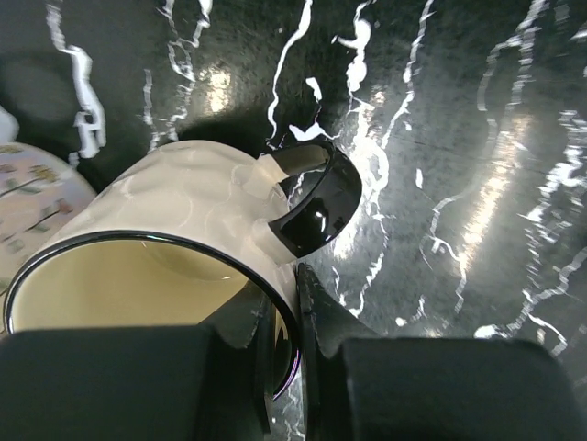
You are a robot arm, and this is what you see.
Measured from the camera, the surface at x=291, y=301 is 10 cm away.
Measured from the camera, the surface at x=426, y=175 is 18 cm away.
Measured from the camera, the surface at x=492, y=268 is 21 cm away.
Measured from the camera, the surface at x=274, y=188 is 14 cm away.
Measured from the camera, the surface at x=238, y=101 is 17 cm away.
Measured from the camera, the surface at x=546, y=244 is 20 cm away.
